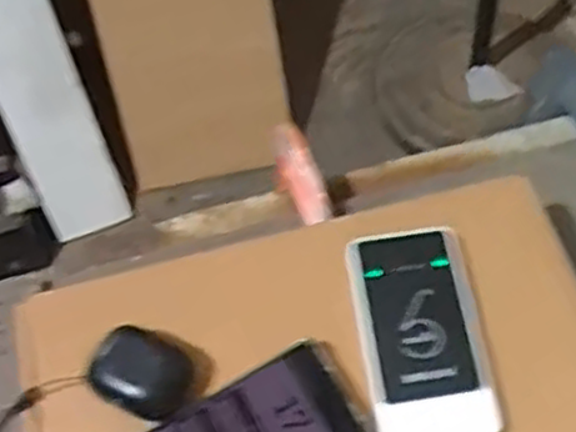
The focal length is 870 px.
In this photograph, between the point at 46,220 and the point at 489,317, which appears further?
the point at 46,220

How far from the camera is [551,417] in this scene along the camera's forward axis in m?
0.511

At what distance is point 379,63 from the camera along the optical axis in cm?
172.1

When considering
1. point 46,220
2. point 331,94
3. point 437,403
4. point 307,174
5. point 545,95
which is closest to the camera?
point 437,403

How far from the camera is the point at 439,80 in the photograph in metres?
1.572

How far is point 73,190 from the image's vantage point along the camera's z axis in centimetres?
157.8

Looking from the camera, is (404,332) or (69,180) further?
(69,180)

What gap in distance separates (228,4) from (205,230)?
0.914 metres

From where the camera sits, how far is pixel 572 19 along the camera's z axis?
1747 millimetres

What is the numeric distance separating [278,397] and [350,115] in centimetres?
127.6

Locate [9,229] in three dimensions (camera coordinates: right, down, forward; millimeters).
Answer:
(-464, 22, 1508)

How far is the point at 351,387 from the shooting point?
0.527 meters

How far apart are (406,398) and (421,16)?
1.291 meters

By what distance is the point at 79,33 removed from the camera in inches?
65.65

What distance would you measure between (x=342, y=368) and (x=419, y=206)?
0.131 m

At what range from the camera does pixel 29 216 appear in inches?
59.20

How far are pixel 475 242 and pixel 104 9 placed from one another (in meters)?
1.036

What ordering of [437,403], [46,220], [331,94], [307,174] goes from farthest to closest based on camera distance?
[331,94] > [46,220] > [307,174] > [437,403]

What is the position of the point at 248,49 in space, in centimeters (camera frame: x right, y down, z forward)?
(-7.2, -30.4, 159.7)

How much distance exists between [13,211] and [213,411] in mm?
1085

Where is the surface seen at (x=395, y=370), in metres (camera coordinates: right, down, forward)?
(0.066, 0.095, 0.531)

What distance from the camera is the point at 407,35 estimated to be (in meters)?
1.705

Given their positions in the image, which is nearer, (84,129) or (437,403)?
(437,403)
